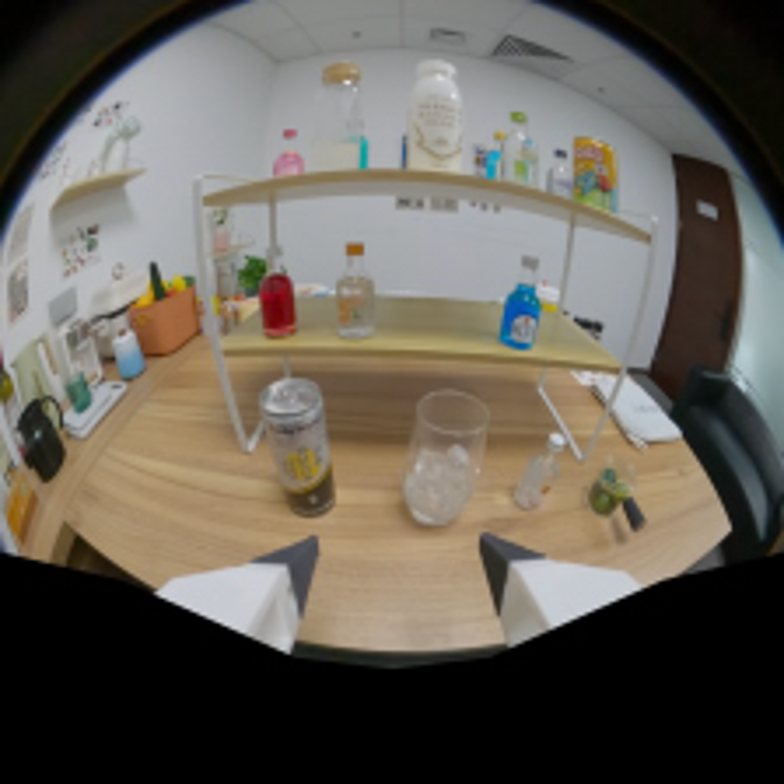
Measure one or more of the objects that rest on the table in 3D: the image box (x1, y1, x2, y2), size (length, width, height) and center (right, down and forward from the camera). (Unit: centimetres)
1. glass cup with ice: [402, 388, 490, 525]; [6.8, 6.6, 13.4]; [4.7, 7.5, 28.5] cm

